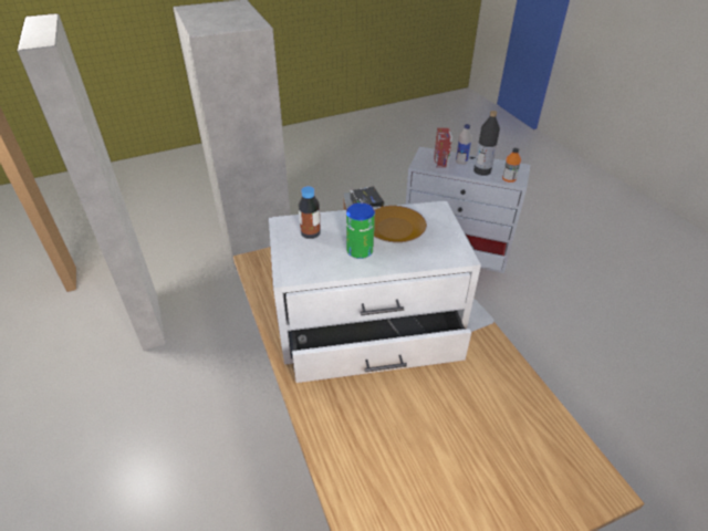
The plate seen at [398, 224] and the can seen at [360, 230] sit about 0.2 meters from each other.
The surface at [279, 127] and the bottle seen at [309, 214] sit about 1.3 meters from each other.
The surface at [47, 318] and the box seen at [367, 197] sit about 2.0 meters from each other.
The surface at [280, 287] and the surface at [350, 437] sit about 0.4 meters from each other.
